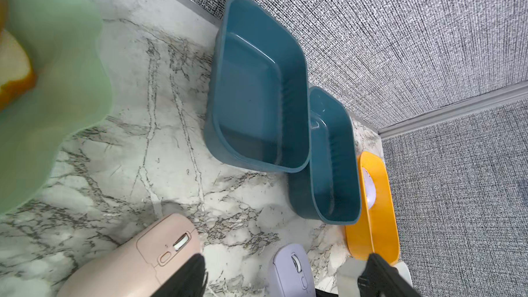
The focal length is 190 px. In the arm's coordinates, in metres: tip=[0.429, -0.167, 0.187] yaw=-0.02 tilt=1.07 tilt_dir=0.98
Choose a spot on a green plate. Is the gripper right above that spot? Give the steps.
Green plate: pixel (54, 22)
Going straight down, the gripper lands at: (179, 247)
Offset right in the picture ≈ -0.125 m
Offset up in the picture ≈ 0.161 m
Picture right, in the arm's axes = (cos(yaw), sin(yaw)) = (cos(-0.02), sin(-0.02)) = (1.000, -0.020)
Picture up, in the arm's axes = (-sin(yaw), cos(yaw)) = (0.020, 1.000)
Move = offset right × picture right + offset up × picture up = -0.125 × (1.000, -0.020) + 0.161 × (0.020, 1.000) = (-0.122, 0.164) m
Target = tip + move = (0.429, -0.167) + (-0.122, 0.164) = (0.307, -0.003) m
Length of the move = √((-0.122)² + 0.164²) = 0.204 m
Lined up (within 0.02 m)? 0.204 ≥ 0.02, so no
